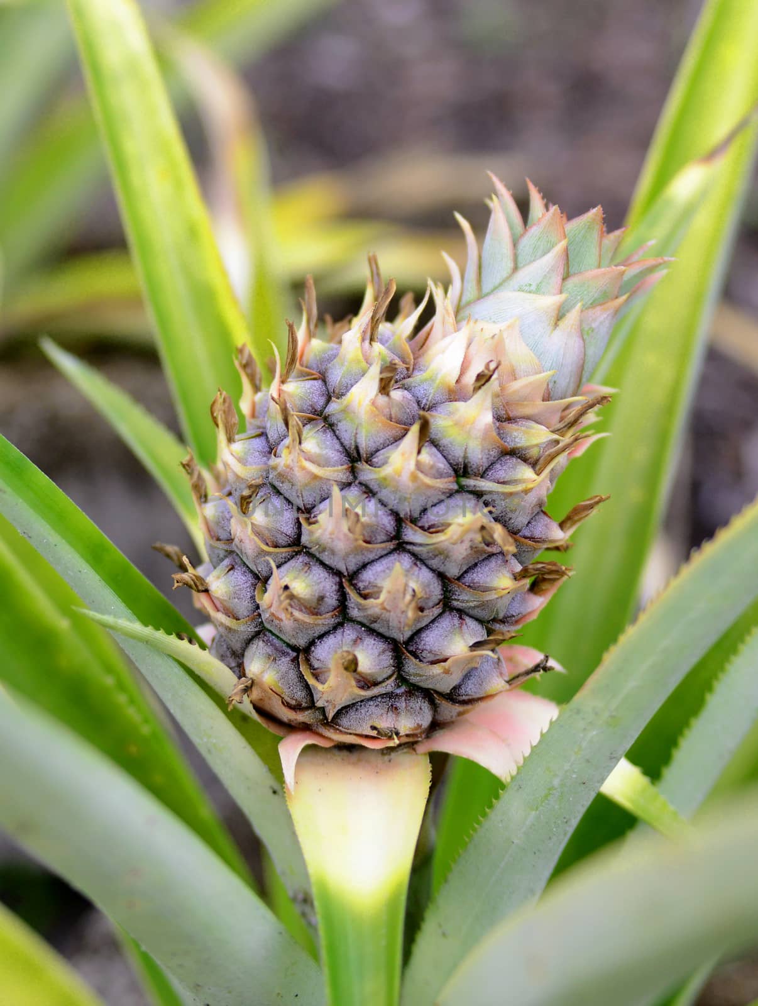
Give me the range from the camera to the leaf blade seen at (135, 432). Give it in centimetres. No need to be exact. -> 33 centimetres
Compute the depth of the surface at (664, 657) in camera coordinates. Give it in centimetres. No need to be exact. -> 25 centimetres
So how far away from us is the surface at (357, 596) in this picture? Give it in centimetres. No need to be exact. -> 27 centimetres
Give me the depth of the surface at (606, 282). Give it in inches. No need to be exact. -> 11 inches
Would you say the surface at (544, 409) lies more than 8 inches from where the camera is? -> yes
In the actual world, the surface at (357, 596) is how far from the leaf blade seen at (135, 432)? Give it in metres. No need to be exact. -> 0.10 metres
